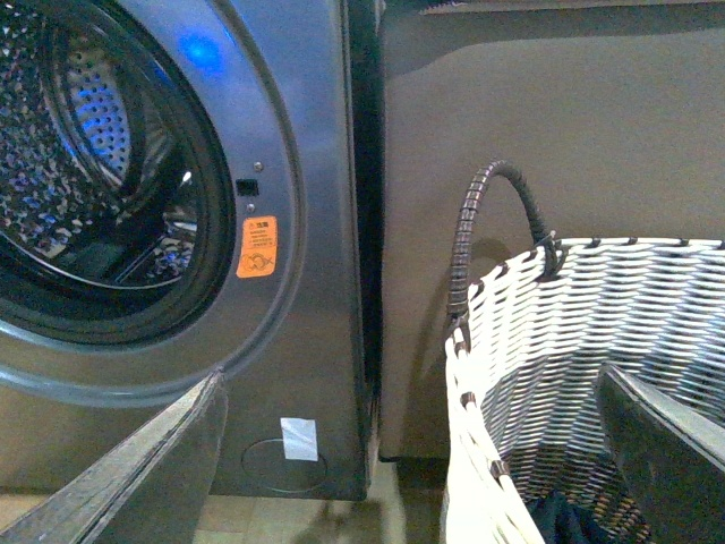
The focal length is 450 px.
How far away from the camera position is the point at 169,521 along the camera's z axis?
77mm

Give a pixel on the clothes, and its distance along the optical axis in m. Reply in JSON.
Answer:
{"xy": [561, 525], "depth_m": 0.477}

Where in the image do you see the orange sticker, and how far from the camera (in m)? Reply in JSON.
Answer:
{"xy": [257, 248], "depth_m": 0.419}

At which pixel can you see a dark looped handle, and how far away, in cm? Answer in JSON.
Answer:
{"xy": [463, 248], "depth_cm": 27.0}

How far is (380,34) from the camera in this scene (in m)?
0.34

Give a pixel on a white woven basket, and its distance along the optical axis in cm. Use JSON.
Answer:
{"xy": [589, 307], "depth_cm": 40.3}

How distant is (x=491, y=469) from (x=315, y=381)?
328 millimetres

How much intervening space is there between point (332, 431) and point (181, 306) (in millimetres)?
226

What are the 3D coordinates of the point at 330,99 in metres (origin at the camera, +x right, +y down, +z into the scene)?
(-0.025, -0.135, 0.341)

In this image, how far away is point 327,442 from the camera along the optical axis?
1.806 feet

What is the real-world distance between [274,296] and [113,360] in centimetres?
22.3

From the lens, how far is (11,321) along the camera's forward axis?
0.51 meters

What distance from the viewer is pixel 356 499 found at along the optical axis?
0.61 meters

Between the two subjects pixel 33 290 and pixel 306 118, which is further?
pixel 33 290

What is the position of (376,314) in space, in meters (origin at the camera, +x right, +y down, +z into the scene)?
(0.014, 0.039, 0.480)

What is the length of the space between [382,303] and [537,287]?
0.522ft

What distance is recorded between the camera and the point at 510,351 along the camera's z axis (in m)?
0.38

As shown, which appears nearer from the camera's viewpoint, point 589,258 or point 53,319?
point 589,258

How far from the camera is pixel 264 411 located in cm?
53.0

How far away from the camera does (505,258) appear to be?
1.407 ft
